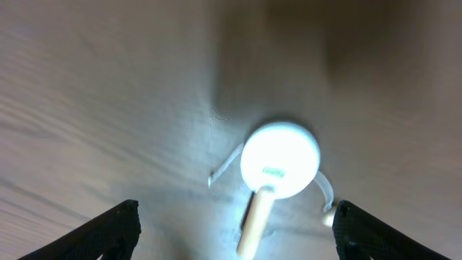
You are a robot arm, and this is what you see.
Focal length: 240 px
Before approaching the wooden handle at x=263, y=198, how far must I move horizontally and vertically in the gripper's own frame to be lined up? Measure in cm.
It's 2.1 cm to the right and 3.8 cm down.
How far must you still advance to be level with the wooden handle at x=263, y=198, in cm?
That'd be 5.1 cm.
